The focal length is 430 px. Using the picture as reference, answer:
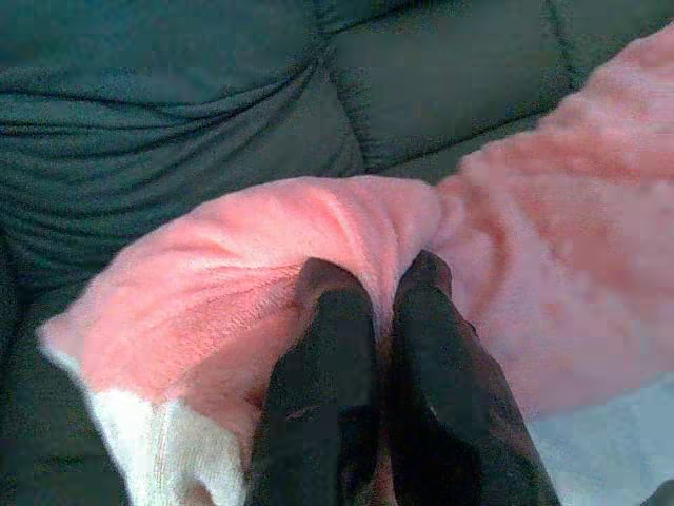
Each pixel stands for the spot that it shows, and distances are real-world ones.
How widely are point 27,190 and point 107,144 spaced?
9.8cm

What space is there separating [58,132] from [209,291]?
17.54 inches

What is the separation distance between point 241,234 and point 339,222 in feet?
0.099

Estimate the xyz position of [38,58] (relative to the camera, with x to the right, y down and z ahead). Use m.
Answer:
(-0.304, -0.195, 0.423)

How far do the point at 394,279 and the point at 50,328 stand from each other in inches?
5.61

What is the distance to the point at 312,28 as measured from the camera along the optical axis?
1.905ft

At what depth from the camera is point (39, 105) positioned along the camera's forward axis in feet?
1.425

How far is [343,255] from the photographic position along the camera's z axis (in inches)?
3.70

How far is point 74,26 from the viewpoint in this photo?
0.425 meters

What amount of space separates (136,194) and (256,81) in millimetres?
203

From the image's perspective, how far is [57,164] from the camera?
1.481 feet

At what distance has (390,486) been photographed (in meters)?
0.070

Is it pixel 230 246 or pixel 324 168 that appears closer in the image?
pixel 230 246

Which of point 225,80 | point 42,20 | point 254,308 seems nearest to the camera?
point 254,308

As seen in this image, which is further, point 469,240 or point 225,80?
point 225,80

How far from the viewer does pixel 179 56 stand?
1.563 ft

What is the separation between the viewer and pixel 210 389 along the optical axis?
8.4cm

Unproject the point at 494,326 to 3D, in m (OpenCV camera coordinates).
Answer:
(0.037, 0.018, 0.102)

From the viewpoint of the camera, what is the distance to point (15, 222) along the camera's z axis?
0.469 meters

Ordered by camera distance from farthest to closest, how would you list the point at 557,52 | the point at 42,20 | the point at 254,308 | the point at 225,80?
the point at 557,52 → the point at 225,80 → the point at 42,20 → the point at 254,308

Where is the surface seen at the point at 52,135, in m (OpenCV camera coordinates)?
(-0.304, -0.123, 0.443)

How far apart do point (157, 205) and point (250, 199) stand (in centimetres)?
41.9

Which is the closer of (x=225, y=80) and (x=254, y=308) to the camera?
(x=254, y=308)
